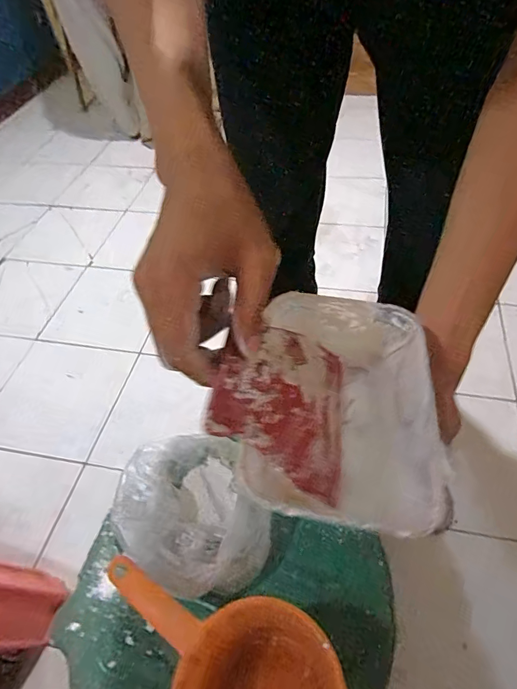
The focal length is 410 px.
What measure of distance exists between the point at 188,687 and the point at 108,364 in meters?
0.794

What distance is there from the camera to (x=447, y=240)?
0.329 meters

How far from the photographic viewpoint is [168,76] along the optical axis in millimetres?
255

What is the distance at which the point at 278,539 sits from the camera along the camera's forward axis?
1.600ft

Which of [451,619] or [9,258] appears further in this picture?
[9,258]

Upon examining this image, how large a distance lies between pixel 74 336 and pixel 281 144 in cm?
75.1

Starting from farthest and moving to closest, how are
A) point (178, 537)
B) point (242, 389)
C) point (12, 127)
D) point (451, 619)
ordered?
1. point (12, 127)
2. point (451, 619)
3. point (178, 537)
4. point (242, 389)

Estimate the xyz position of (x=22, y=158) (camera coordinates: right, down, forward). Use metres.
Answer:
(-1.036, -0.818, 1.841)

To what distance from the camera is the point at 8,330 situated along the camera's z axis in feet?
3.556

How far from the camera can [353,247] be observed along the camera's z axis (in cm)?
119.7

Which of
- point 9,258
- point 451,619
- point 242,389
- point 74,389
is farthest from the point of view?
point 9,258

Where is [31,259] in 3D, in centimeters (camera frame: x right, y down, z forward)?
(-68.8, -25.6, 126.5)

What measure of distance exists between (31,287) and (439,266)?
117.1 cm

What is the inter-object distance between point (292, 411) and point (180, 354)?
8.7 centimetres

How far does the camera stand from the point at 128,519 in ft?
1.595

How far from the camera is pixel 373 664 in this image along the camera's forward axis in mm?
414

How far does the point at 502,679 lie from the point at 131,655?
1.730ft

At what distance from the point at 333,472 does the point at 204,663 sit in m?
0.226

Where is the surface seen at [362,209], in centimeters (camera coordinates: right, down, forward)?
(30.3, -39.2, 118.6)

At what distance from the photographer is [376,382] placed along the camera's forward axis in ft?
1.039

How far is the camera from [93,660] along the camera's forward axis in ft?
1.431

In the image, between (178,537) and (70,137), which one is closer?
(178,537)

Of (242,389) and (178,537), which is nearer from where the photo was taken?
(242,389)
